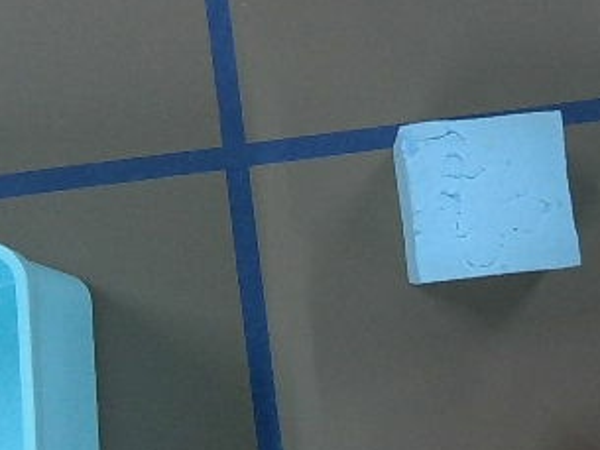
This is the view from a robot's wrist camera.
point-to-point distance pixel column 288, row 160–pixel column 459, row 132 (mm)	89
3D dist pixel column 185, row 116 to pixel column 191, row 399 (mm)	119
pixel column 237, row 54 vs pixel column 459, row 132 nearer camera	pixel column 459, row 132
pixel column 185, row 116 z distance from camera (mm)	397
